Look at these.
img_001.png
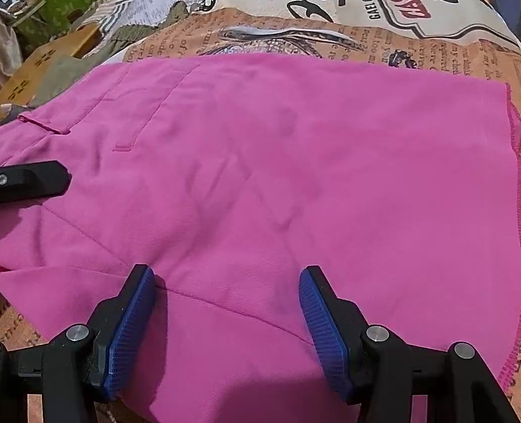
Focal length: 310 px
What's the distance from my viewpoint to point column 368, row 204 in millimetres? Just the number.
135

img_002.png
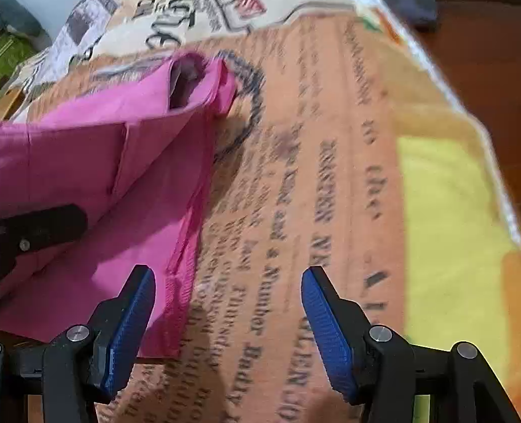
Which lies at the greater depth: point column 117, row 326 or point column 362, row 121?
point column 362, row 121

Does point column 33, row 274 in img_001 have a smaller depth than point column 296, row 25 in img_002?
yes

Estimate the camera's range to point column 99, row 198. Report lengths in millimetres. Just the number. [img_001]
136

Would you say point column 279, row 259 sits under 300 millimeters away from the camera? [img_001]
yes

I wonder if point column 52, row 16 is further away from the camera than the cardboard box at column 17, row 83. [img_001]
yes

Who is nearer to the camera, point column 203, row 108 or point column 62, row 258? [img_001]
point column 62, row 258

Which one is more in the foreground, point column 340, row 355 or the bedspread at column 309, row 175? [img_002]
point column 340, row 355

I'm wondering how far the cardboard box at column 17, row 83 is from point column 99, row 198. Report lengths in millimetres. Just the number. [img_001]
836

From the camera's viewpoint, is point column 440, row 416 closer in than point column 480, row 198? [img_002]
yes

